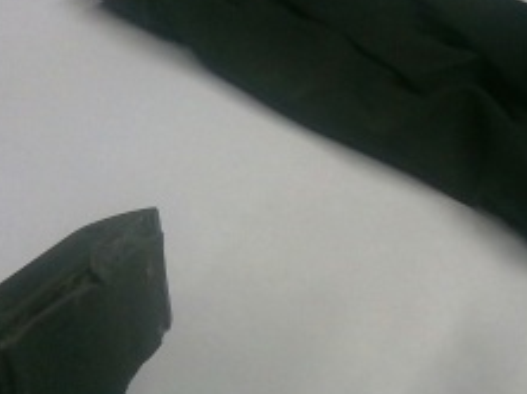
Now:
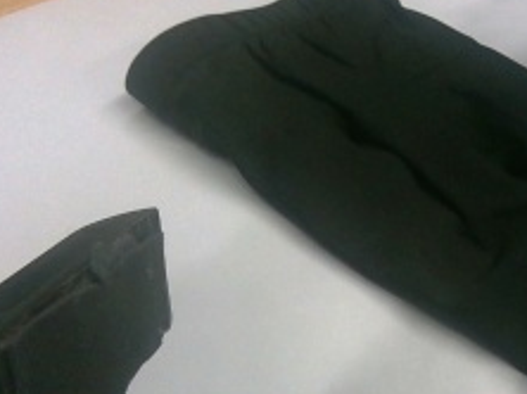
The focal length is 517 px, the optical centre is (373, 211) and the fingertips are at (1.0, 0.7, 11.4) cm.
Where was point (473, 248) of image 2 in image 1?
[408, 92]
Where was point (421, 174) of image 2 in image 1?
[362, 47]
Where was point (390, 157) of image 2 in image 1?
[336, 39]
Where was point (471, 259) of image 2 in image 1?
[405, 98]
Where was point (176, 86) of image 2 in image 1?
out of view
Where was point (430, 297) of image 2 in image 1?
[363, 127]
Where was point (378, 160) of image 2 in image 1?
[325, 41]
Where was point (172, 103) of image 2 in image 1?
out of view
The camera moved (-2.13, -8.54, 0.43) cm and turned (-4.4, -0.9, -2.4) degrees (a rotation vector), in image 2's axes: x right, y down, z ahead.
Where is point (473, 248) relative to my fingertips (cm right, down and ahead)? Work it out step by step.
Match in image 1: (408, 92)
Lens distortion: small
Corrected for the turn = (408, 92) rotated by (4.4, 0.9, 2.4) degrees = (423, 51)
Parallax in y = 51 - 248 = -197 px
Pixels from centre = 51 - 211 = -160 px
Depth = (focal length × move down - pixels from centre × move ahead) / parallax = (517 × (-8.54) - (-160) × 0.43) / (-197) = (-4415.18 - (-68.8)) / (-197) = -4346.38 / (-197) = 22.1 cm
Right of the camera = (x - centre x) × depth / focal length = (473 - 373) × 22.1 / 517 = 4.3 cm
Down from the camera = (y - centre y) × depth / focal length = (248 - 211) × 22.1 / 517 = 1.6 cm
Offset = (right, down, depth) - fingertips = (4.3, 1.6, 22.1) - (1.0, 0.7, 11.4) = (3.3, 0.9, 10.7) cm
Is that point where the fingertips would close? no
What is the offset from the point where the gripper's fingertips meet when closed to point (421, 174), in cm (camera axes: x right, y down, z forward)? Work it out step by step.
Match in image 1: (362, 47)
Lens distortion: small
Corrected for the turn = (362, 47) rotated by (4.4, 0.9, 2.4) degrees = (378, 2)
Parallax in y = 2 - 174 = -172 px
Pixels from centre = 2 - 211 = -209 px
Depth = (focal length × move down - pixels from centre × move ahead) / parallax = (517 × (-8.54) - (-209) × 0.43) / (-172) = (-4415.18 - (-89.87)) / (-172) = -4325.31 / (-172) = 25.1 cm
Right of the camera = (x - centre x) × depth / focal length = (421 - 373) × 25.1 / 517 = 2.3 cm
Down from the camera = (y - centre y) × depth / focal length = (174 - 211) × 25.1 / 517 = -1.8 cm
Offset = (right, down, depth) - fingertips = (2.3, -1.8, 25.1) - (1.0, 0.7, 11.4) = (1.3, -2.5, 13.7) cm
Is that point where the fingertips would close? no
